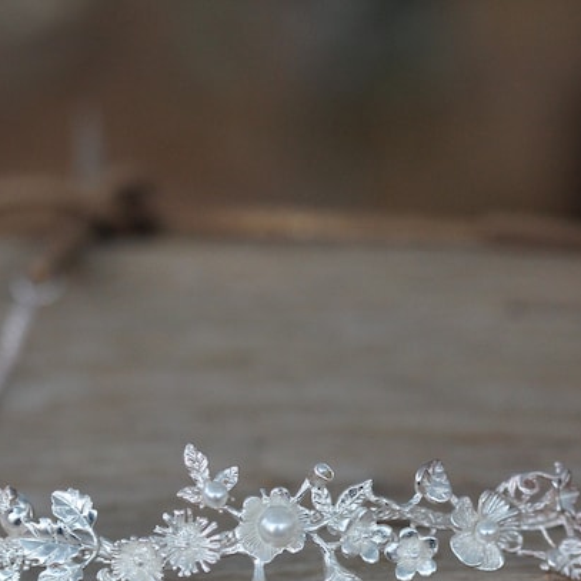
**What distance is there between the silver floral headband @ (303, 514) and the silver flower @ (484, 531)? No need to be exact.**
about 0.03 m

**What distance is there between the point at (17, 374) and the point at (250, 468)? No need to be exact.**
about 0.06 m

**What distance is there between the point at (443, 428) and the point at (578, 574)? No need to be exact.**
about 0.06 m

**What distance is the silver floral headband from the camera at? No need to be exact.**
about 0.25 m

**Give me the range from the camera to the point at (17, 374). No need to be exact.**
about 0.32 m

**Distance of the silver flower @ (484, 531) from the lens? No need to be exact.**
about 0.25 m

